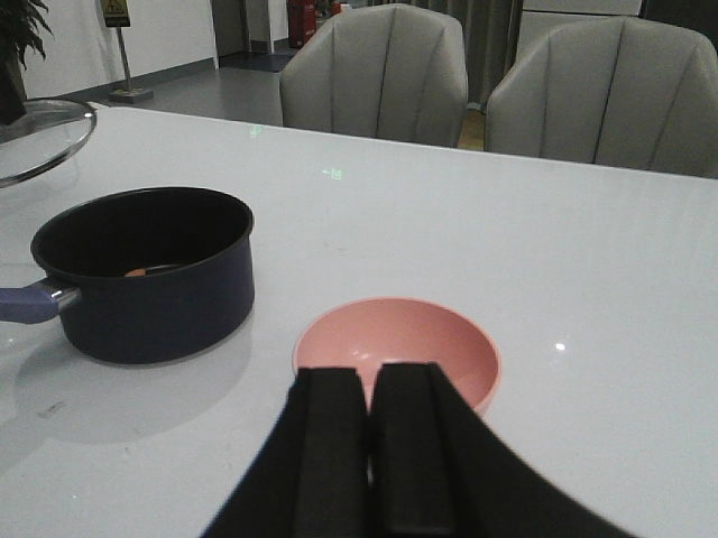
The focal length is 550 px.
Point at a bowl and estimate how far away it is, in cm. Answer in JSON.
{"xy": [367, 333], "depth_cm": 41.2}
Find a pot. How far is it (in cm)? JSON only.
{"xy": [148, 283], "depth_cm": 39.3}
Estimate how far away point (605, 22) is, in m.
1.21
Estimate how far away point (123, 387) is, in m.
0.41
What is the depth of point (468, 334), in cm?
39.2
